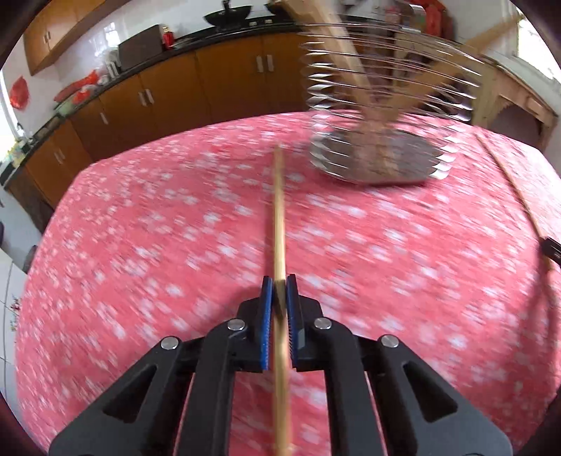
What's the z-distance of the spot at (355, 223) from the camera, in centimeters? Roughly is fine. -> The spot at (355, 223) sits about 15 cm away.
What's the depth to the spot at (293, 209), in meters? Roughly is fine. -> It's 0.16 m away.
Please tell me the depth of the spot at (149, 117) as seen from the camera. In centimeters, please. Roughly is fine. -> The camera is 107 cm from the spot at (149, 117).
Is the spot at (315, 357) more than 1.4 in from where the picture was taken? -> yep
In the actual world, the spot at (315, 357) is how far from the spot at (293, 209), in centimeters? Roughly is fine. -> Roughly 11 cm.
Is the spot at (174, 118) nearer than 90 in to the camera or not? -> yep
